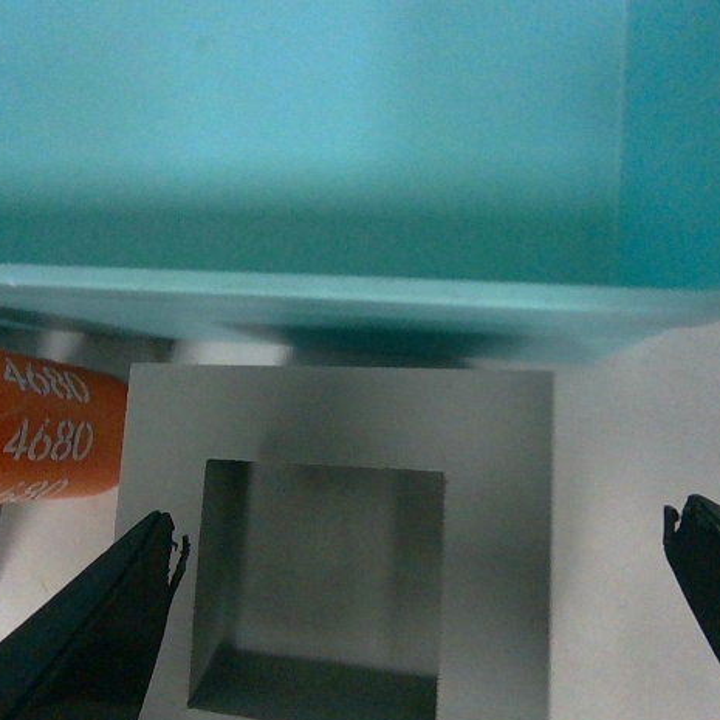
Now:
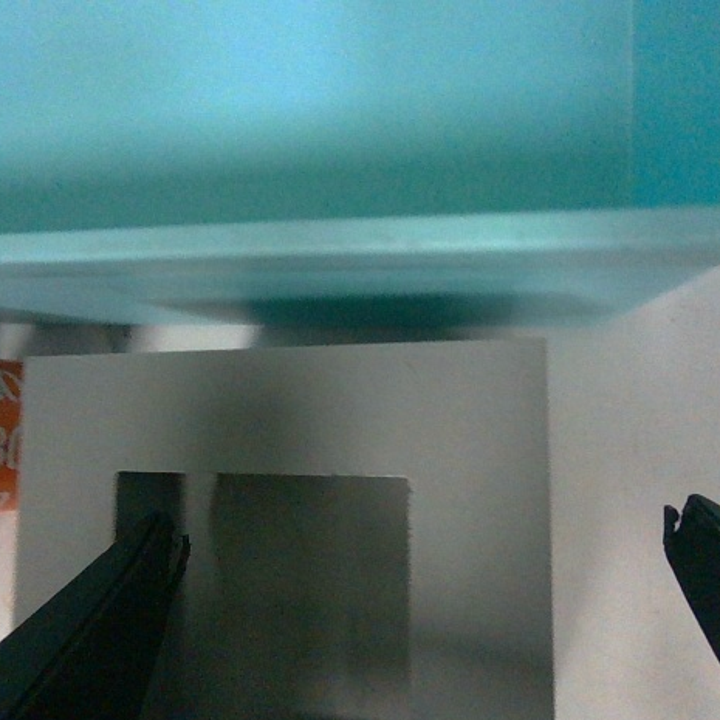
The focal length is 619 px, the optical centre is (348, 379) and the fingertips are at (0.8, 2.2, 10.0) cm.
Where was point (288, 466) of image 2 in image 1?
[350, 460]
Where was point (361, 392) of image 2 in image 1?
[410, 405]
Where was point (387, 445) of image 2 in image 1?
[429, 447]
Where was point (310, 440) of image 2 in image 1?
[368, 440]
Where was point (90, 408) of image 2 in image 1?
[183, 406]
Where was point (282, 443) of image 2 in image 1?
[346, 442]
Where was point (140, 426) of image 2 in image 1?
[226, 424]
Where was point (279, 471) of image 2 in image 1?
[343, 463]
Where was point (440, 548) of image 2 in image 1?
[468, 527]
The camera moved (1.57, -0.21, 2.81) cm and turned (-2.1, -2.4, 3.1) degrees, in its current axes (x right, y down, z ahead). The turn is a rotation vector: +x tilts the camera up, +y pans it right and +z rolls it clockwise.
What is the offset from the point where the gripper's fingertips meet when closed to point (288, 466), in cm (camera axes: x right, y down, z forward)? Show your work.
Same point in image 1: (350, 460)
Lens distortion: small
Without the rotation = (350, 460) rotated by (2.1, 2.4, -3.1) degrees = (380, 436)
Disparity in x = 380 - 288 = 92 px
Pixels from centre = 380 - 348 = 32 px
Depth = (focal length * move right - pixels from centre * move ahead) / disparity = (619 * 1.57 - 32 * 2.81) / 92 = (971.83 - 89.92) / 92 = 881.91 / 92 = 9.6 cm
Right of the camera = (x - centre x) * depth / focal length = (288 - 348) * 9.6 / 619 = -0.9 cm
Down from the camera = (y - centre y) * depth / focal length = (466 - 379) * 9.6 / 619 = 1.3 cm
Offset = (right, down, depth) - fingertips = (-0.9, 1.3, 9.6) - (0.8, 2.2, 10.0) = (-1.7, -0.9, -0.4) cm
If I closed now, would that point be between the fingertips? yes
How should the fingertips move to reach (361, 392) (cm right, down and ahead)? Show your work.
Same point in image 1: (410, 405)
Lens distortion: small
Without the rotation = (410, 405) rotated by (2.1, 2.4, -3.1) degrees = (437, 378)
Disparity in x = 437 - 361 = 76 px
Pixels from centre = 437 - 348 = 89 px
Depth = (focal length * move right - pixels from centre * move ahead) / disparity = (619 * 1.57 - 89 * 2.81) / 76 = (971.83 - 250.09) / 76 = 721.74 / 76 = 9.5 cm
Right of the camera = (x - centre x) * depth / focal length = (361 - 348) * 9.5 / 619 = 0.2 cm
Down from the camera = (y - centre y) * depth / focal length = (392 - 379) * 9.5 / 619 = 0.2 cm
Offset = (right, down, depth) - fingertips = (0.2, 0.2, 9.5) - (0.8, 2.2, 10.0) = (-0.6, -2.0, -0.5) cm
If I closed now, would that point be between the fingertips? no
